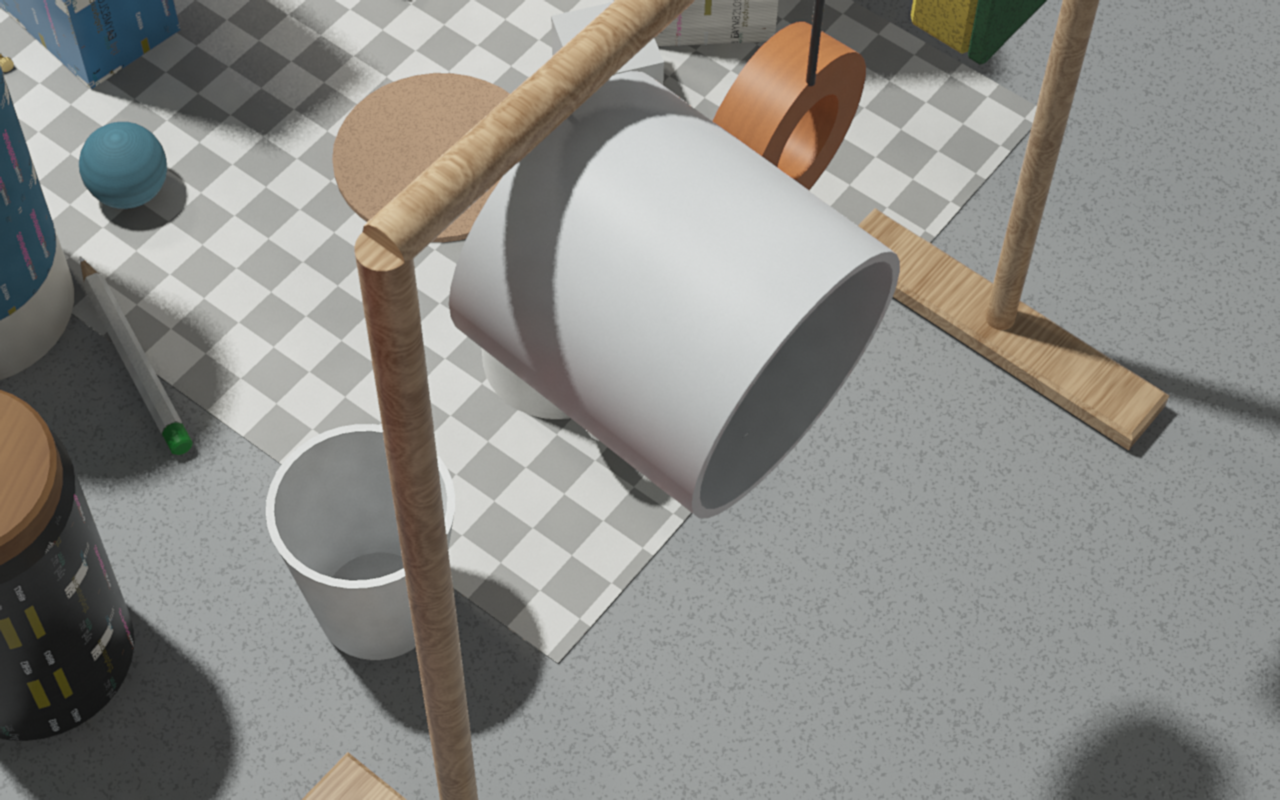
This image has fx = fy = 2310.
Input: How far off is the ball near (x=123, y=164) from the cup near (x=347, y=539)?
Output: Close to 21.5 centimeters.
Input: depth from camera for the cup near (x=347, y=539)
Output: Roughly 95.7 centimeters from the viewpoint.
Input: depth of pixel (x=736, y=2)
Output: Close to 110.3 centimeters.
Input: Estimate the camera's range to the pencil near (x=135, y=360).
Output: 101.3 centimeters.
